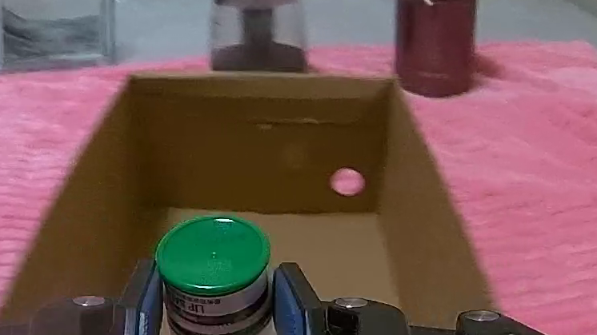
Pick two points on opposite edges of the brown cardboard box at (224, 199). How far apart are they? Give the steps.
True size ≈ 22.4 cm
Edge pixels: (57, 198), (450, 201)
Apparent size = √((450 - 57)² + (201 - 198)²) = 393 px
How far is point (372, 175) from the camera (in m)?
0.500
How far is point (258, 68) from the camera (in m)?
0.750
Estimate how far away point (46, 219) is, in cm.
29.8
